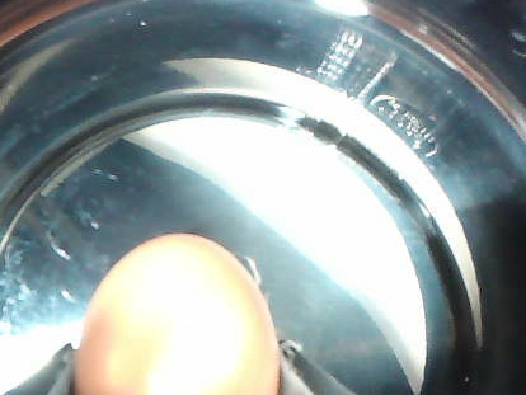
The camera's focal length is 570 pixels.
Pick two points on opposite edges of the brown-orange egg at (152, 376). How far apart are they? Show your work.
Actual size ≈ 4.0 cm
Endpoints: (74, 376), (278, 376)
Apparent size = 278 - 74 = 204 px
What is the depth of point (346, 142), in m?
0.161
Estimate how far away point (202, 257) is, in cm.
11.6
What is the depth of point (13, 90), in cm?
13.8
